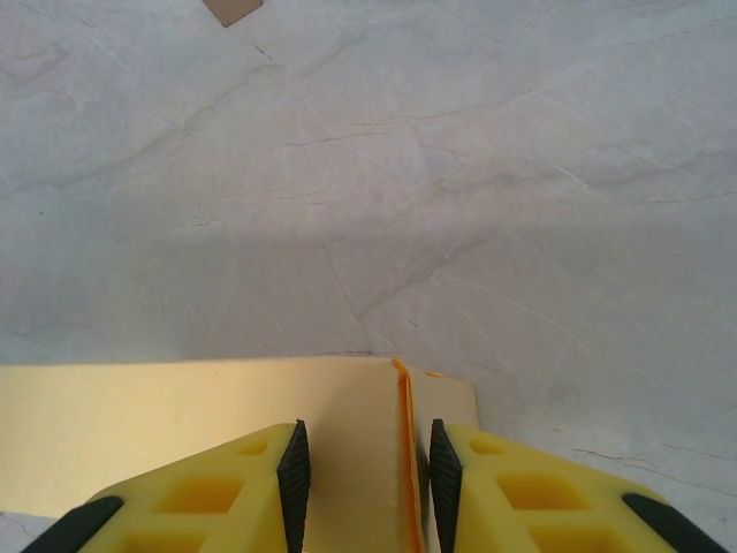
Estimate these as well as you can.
Query: What's the camera depth reading for the paper box near (207,421)?
Result: 10.4 centimetres
Query: How much extra distance from the camera does pixel (108,331) have compared with pixel (314,441)?
Result: 16.8 centimetres
Query: From the paper box near (207,421), how far is pixel (328,510)?
Result: 3.5 centimetres
Query: what is distance of pixel (326,277) to the camera
Result: 21.9 centimetres
